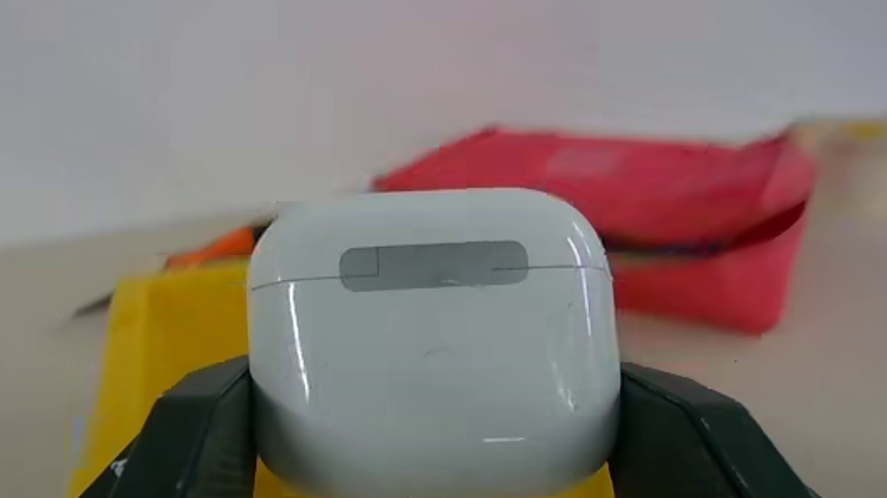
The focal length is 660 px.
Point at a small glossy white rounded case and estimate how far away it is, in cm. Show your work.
Pixel: (431, 334)
Edge pixels: (250, 358), (615, 339)
Apparent size = √((615 − 250)² + (358 − 339)²) = 365 px
True size ≈ 5.0 cm
Distance = focal length × true size / apparent size = 660 × 5.0 / 365 = 9.0 cm
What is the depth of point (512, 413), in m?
0.088
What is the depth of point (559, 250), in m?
0.092
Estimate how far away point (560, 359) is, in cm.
8.9
